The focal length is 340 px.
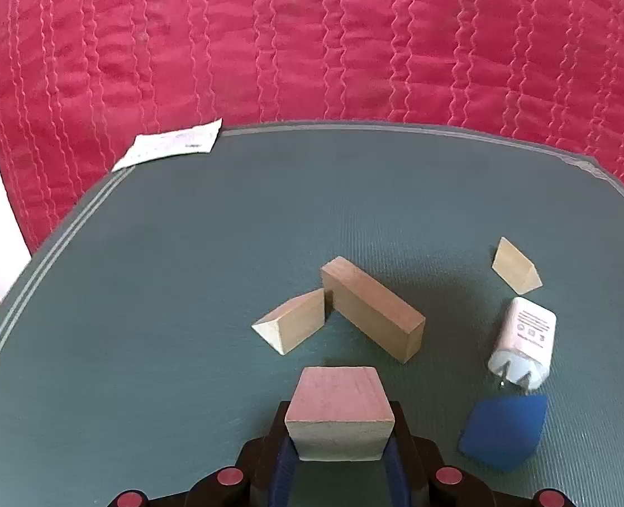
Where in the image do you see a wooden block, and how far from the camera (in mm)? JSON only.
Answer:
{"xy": [339, 412], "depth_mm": 92}

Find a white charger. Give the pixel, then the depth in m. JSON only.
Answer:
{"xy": [523, 340], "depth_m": 0.140}

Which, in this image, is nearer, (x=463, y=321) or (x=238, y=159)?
(x=463, y=321)

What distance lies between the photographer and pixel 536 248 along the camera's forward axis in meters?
0.237

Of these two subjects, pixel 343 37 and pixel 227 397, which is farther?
pixel 343 37

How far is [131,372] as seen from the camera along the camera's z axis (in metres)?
0.164

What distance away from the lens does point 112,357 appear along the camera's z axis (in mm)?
172

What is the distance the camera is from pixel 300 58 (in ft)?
1.517

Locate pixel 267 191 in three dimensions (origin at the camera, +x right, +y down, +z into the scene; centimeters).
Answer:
(-4.1, -5.8, 31.2)

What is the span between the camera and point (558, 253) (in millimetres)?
232

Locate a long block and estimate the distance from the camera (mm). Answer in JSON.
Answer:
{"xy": [374, 315], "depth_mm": 158}

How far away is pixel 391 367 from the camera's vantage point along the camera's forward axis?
0.159 meters

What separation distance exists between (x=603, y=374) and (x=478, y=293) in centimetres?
9.8

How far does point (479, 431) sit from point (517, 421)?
1.7 cm

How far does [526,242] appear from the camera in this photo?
0.242m

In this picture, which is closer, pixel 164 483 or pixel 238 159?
pixel 164 483

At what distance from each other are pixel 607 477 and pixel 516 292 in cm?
13.1

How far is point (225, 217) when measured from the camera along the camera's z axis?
0.280 metres

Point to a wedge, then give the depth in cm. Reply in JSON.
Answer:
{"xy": [293, 321], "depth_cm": 16.1}

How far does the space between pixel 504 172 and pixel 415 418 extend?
33.1 cm

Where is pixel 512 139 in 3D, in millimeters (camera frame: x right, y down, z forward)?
(313, -200, 470)
